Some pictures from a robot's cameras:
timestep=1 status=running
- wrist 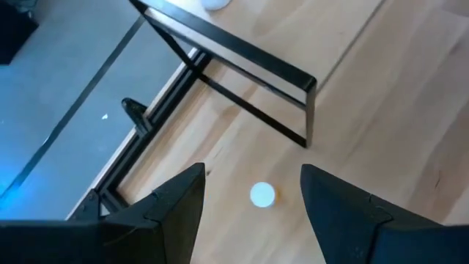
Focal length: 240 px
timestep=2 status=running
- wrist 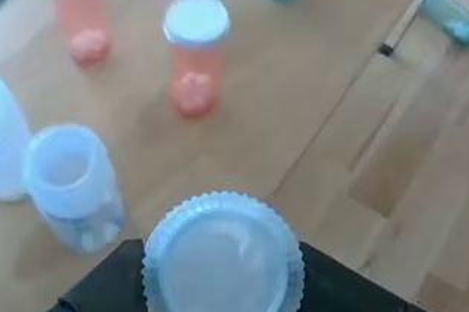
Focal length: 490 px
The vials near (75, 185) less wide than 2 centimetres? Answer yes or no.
No
